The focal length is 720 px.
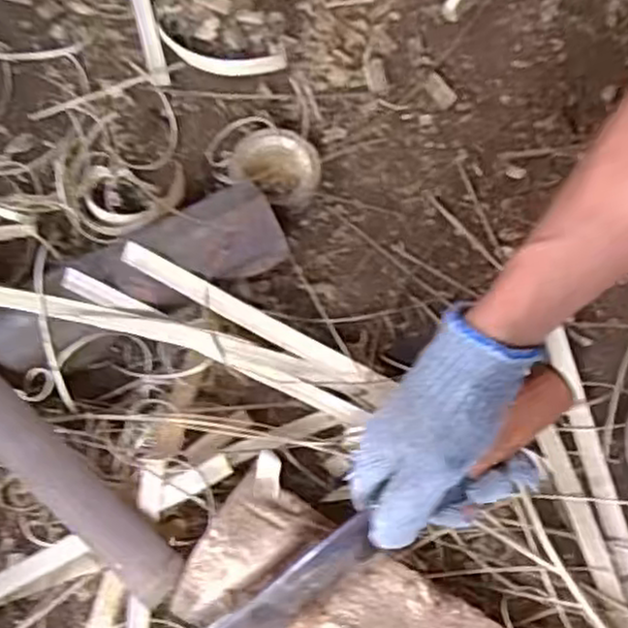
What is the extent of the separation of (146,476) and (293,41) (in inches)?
16.25

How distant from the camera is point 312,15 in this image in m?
0.71

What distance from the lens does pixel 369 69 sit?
682 mm

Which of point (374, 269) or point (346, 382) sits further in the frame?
point (374, 269)

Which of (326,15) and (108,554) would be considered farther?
(326,15)

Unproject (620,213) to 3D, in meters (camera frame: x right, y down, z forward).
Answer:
(0.156, -0.048, 0.383)

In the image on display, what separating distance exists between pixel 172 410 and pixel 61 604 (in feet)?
0.52

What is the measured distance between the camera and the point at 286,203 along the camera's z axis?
24.24 inches

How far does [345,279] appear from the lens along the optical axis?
59.7cm

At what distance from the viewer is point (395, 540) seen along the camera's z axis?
16.26 inches

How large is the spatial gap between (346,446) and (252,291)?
155 mm

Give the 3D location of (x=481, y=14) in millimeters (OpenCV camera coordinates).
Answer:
(148, -257, 697)

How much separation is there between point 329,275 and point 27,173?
0.27 meters

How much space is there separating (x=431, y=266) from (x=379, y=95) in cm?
17.1

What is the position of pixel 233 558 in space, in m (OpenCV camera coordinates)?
(-0.053, 0.160, 0.452)

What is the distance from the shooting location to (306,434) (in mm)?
532

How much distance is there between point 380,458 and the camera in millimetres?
428

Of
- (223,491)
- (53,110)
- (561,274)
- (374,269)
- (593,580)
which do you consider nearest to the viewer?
(561,274)

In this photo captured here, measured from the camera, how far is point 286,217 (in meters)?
0.62

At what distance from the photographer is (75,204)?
620 mm

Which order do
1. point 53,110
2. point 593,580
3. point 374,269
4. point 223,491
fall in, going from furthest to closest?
point 53,110, point 374,269, point 223,491, point 593,580

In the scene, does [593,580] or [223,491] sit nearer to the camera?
[593,580]

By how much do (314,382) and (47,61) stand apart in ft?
1.29
